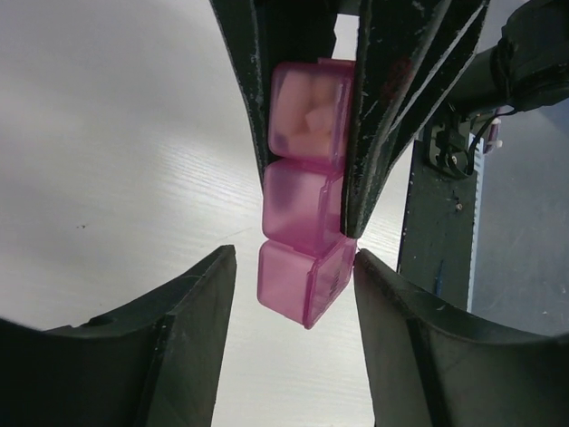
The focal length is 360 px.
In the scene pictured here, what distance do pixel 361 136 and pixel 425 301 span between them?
0.150ft

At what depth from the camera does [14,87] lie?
0.19 meters

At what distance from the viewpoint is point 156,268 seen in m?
0.23

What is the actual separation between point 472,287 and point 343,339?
7.75 inches

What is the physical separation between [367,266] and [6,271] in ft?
0.61

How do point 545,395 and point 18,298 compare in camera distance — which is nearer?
point 545,395

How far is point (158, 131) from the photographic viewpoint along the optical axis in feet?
0.76

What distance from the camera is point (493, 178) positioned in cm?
45.2

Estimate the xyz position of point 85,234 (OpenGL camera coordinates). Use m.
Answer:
(-0.116, -0.012, -0.206)

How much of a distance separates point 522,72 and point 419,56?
0.31 meters

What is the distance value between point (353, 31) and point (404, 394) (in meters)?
0.34

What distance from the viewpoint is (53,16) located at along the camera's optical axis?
206 millimetres

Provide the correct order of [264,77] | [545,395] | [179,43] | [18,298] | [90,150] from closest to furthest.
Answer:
[545,395], [264,77], [18,298], [90,150], [179,43]

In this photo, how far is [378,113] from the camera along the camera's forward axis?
0.09m

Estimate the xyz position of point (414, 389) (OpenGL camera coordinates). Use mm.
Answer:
(27, -37, -73)

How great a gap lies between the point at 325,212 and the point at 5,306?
18.3 cm

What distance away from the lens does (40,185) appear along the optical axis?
19.6 centimetres

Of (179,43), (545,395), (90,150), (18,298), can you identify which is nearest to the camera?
(545,395)

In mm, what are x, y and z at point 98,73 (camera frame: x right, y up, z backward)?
(-114, 85, -216)

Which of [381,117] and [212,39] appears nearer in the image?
[381,117]

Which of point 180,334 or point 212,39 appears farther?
point 212,39

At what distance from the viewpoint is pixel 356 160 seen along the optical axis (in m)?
0.10

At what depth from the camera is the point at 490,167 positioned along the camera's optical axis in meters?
0.45
